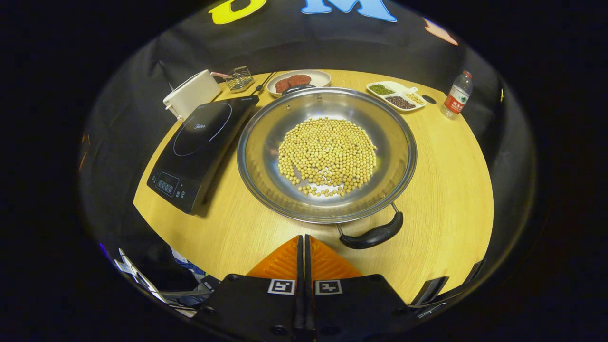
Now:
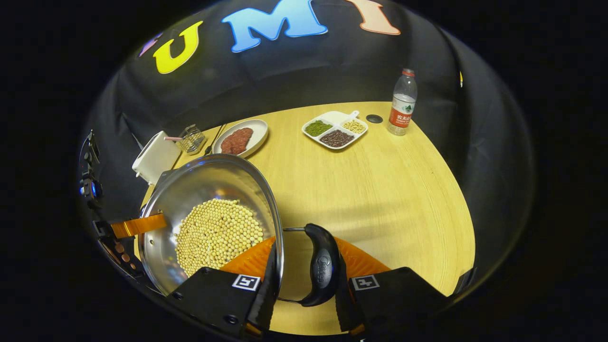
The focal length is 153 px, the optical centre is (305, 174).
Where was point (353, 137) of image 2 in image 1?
[414, 105]
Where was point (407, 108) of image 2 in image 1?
[463, 99]
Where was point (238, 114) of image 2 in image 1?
[293, 65]
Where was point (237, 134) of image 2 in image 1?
[295, 78]
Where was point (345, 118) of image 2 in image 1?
[405, 89]
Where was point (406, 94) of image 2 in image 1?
[462, 89]
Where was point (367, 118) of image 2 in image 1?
[423, 96]
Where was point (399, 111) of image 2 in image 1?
[455, 98]
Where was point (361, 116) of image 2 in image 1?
[418, 93]
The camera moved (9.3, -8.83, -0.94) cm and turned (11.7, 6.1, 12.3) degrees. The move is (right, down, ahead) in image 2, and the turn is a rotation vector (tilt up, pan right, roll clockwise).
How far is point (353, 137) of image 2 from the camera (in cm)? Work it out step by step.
Match in image 1: (414, 105)
Lens distortion: too large to triangulate
Depth by eye ≈ 38.4 cm
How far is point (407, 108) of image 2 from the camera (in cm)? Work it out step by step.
Match in image 1: (463, 99)
Lens distortion: too large to triangulate
Depth by eye ≈ 29.3 cm
